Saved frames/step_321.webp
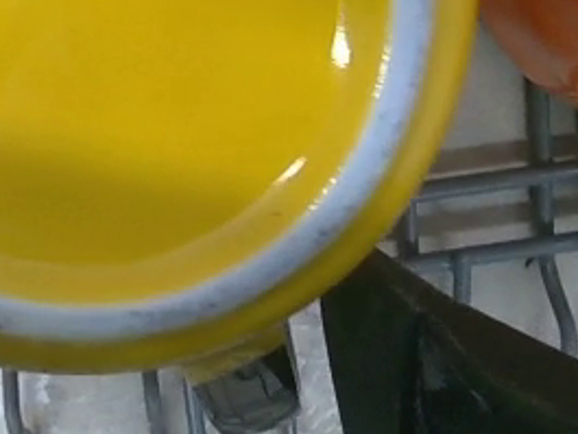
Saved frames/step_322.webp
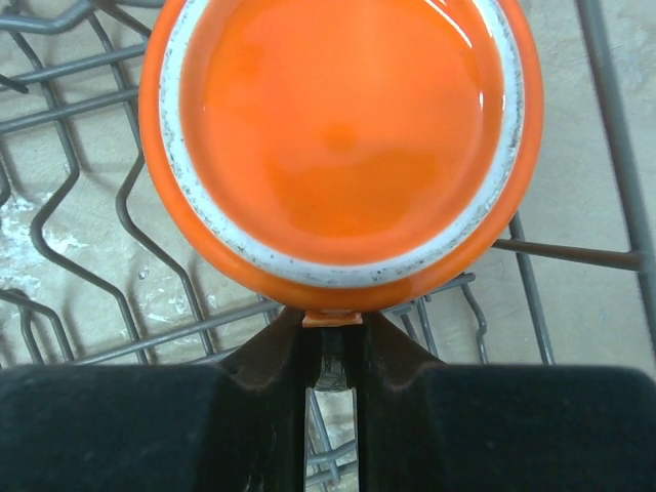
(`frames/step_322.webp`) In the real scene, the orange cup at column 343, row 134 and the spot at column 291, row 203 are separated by 2.3 cm, point to point.
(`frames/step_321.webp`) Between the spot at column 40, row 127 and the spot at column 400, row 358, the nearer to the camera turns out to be the spot at column 40, row 127.
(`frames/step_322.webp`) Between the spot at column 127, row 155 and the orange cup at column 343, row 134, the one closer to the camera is the orange cup at column 343, row 134.
